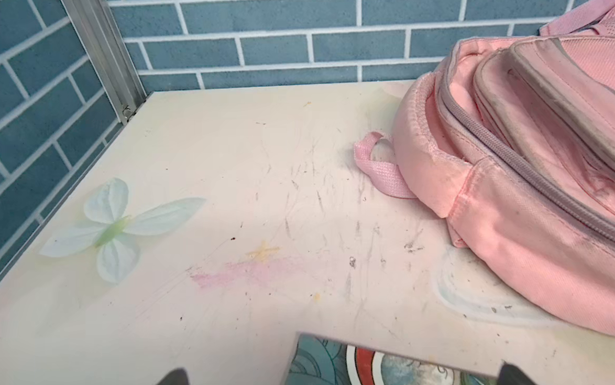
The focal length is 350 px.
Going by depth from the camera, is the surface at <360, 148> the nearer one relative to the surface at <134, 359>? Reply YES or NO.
NO.

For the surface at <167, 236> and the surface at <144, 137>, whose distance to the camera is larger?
The surface at <144, 137>.

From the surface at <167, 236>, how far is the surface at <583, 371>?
28.2 centimetres.

